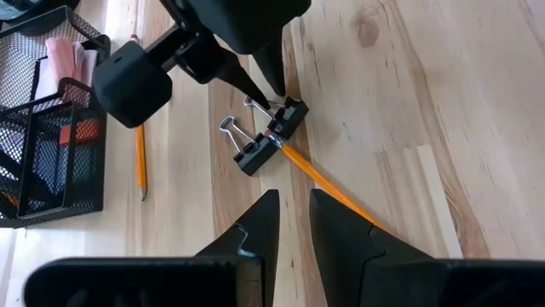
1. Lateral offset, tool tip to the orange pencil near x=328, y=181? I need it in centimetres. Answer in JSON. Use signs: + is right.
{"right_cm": 3.1}
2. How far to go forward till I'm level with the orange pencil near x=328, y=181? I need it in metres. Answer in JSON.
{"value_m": 0.096}
